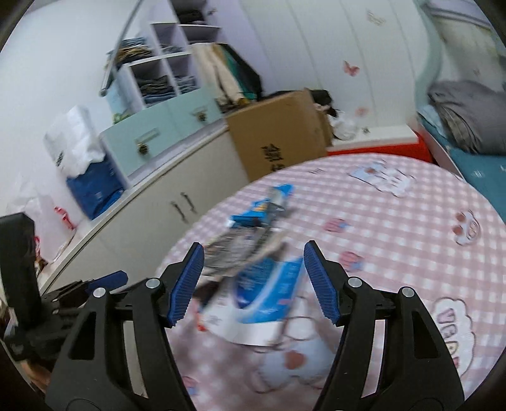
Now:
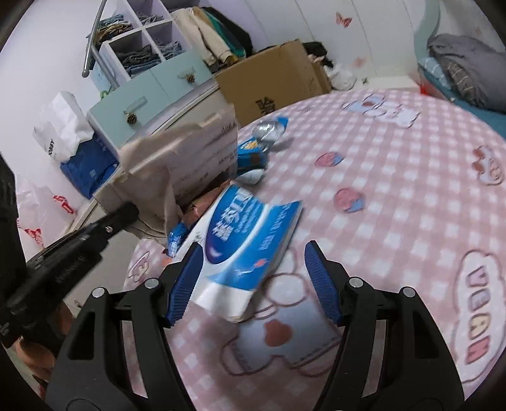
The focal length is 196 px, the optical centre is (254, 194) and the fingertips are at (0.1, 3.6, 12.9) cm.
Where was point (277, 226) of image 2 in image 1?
[291, 276]
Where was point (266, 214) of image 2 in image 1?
[282, 269]
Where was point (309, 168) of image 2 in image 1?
[318, 232]
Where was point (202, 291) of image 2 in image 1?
[231, 329]
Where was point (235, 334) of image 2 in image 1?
[258, 361]
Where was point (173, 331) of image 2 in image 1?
[199, 361]
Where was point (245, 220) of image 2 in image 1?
[264, 274]
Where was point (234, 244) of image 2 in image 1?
[256, 292]
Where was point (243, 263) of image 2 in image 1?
[264, 306]
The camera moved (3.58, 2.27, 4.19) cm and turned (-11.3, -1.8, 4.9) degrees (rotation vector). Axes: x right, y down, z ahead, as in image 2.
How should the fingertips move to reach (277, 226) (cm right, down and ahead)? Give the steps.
Match in image 1: (291, 276)
Lens distortion: too large to triangulate
Depth: about 15.8 cm
Right of the camera = (x - centre x) * depth / focal length = (277 - 254) * 15.8 / 196 = 1.9 cm
Down from the camera = (y - centre y) * depth / focal length = (226 - 194) * 15.8 / 196 = 2.6 cm
From the fingertips = (right, down, depth) - fingertips = (1.9, 2.6, 15.8) - (0.1, 3.6, 12.9) = (1.8, -1.0, 2.9) cm
Would the fingertips close on that exact spot? no
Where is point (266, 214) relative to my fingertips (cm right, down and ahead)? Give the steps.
Match in image 1: (282, 269)
Lens distortion: too large to triangulate
Depth: about 17.3 cm
Right of the camera = (x - centre x) * depth / focal length = (266 - 254) * 17.3 / 196 = 1.1 cm
Down from the camera = (y - centre y) * depth / focal length = (214 - 194) * 17.3 / 196 = 1.8 cm
From the fingertips = (right, down, depth) - fingertips = (1.1, 1.8, 17.3) - (0.1, 3.6, 12.9) = (1.0, -1.8, 4.4) cm
Would the fingertips close on that exact spot? no
